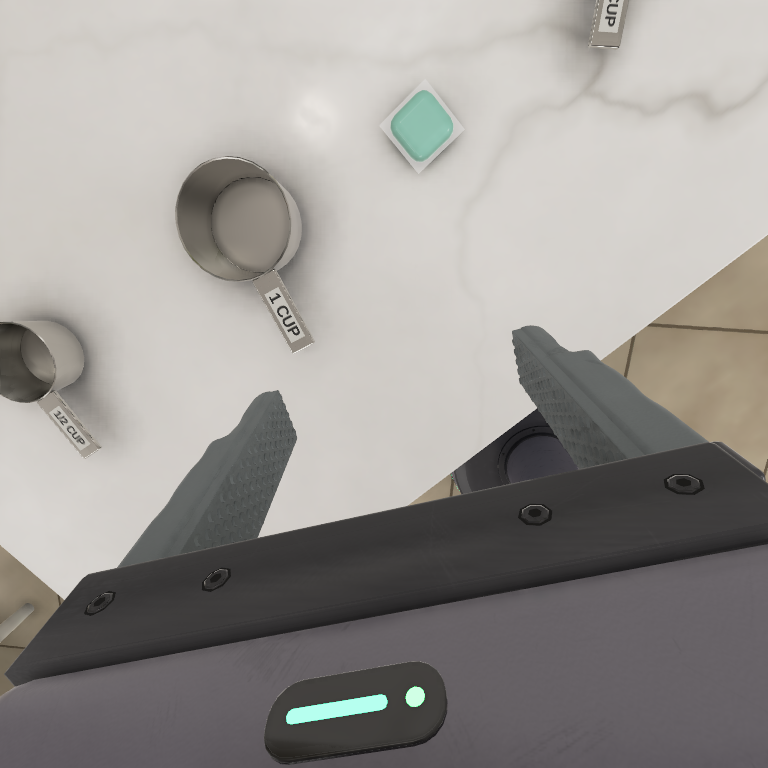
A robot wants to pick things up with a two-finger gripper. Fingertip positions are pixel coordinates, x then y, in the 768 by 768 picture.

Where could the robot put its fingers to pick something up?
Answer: [[244, 291], [308, 195]]

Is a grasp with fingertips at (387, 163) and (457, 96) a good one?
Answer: Yes

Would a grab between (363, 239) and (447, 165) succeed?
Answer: No

